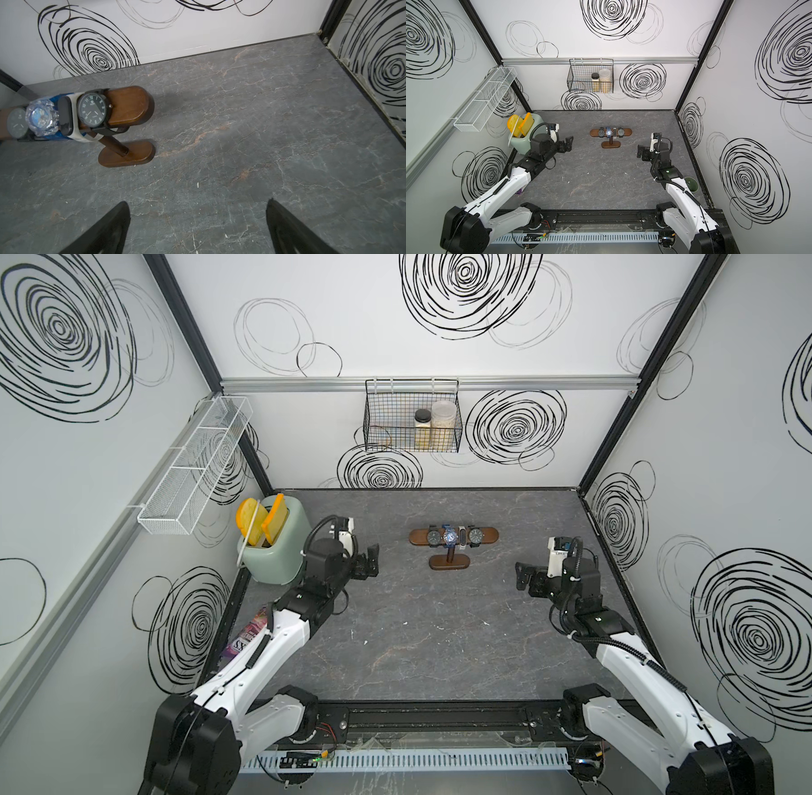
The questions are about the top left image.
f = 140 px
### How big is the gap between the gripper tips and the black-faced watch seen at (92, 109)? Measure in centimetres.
16.6 centimetres

